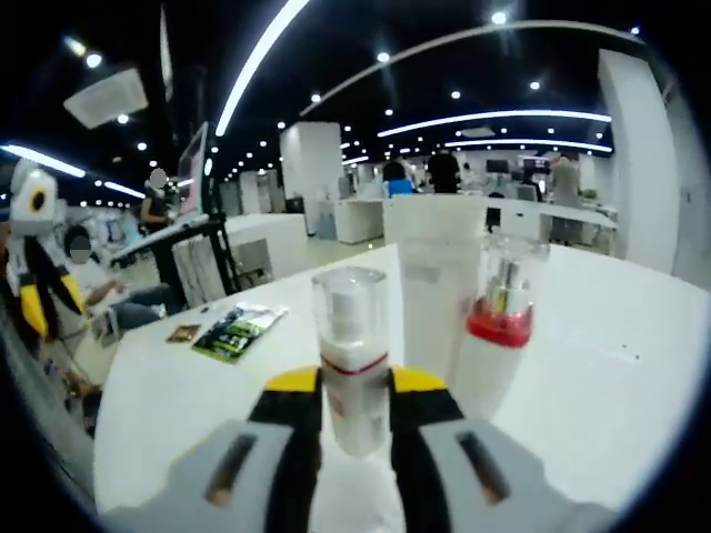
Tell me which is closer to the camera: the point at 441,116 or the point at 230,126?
the point at 230,126

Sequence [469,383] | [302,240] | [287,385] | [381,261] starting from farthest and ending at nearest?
[302,240] → [381,261] → [469,383] → [287,385]

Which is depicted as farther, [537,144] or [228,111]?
[537,144]

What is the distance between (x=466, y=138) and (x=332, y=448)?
6.454 metres

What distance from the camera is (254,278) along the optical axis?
210.2cm

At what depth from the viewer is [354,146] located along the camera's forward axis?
5.199m

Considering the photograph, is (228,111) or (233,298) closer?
(233,298)

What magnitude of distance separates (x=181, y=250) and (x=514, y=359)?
75.61 inches

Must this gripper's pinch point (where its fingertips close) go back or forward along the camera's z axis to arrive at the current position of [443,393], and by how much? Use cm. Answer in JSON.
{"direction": "back", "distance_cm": 4.9}

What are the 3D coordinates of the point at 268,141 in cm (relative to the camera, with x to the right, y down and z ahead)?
(-217.7, -306.5, 491.9)

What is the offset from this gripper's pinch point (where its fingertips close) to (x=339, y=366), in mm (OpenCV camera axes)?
(-18, -11, -34)

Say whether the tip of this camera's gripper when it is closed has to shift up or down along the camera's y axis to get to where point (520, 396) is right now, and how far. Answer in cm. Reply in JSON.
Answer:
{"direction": "down", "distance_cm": 7.6}

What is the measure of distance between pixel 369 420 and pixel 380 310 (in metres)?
0.062

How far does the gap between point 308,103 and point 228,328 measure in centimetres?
445.9

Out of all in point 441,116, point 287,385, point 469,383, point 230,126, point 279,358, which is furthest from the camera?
point 441,116

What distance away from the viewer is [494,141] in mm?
4486

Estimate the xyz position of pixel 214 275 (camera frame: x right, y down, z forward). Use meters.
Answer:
(-1.043, 0.085, 1.498)

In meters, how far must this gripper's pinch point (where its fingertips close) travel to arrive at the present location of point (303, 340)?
0.204

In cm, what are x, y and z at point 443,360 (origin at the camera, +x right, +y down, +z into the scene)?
(5.4, 5.9, 12.8)

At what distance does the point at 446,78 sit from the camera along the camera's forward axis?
8.606ft

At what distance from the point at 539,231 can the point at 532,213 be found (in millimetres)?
168

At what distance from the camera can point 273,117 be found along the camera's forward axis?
3.780 m

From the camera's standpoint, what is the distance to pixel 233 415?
17.7 centimetres

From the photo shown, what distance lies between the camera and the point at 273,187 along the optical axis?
5.171 metres

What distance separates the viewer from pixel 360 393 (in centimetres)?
9.6

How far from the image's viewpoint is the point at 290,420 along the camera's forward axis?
6.3 cm

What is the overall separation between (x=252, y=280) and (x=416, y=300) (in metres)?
2.212
